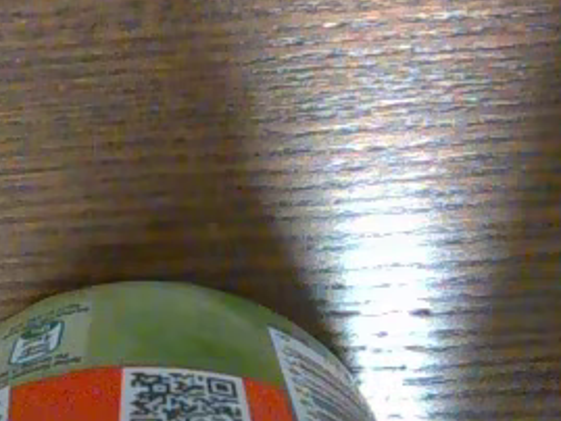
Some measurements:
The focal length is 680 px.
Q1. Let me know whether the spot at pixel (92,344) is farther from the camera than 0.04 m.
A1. Yes.

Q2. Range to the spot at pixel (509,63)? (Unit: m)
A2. I'd estimate 0.093 m.

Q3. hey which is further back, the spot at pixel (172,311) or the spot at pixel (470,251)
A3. The spot at pixel (470,251) is the more distant one.

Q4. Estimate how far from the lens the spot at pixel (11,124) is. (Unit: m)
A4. The camera is 0.082 m from the spot at pixel (11,124).

